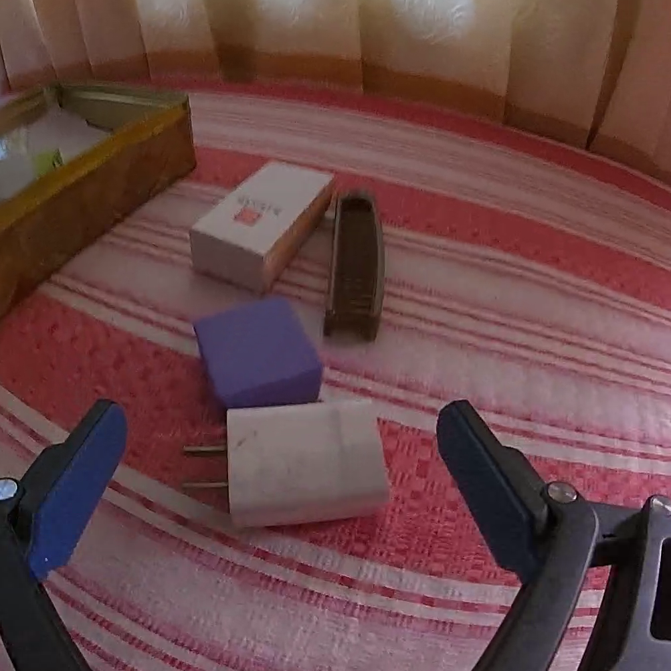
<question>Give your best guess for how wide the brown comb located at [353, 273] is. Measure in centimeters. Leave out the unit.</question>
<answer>2.5</answer>
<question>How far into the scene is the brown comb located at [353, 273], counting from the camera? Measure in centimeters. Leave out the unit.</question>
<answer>17.9</answer>
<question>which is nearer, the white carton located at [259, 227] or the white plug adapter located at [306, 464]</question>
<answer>white plug adapter</answer>
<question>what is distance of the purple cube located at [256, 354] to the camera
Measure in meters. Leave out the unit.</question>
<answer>0.142</answer>
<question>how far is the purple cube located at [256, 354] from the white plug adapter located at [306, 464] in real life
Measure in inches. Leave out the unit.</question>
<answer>1.7</answer>
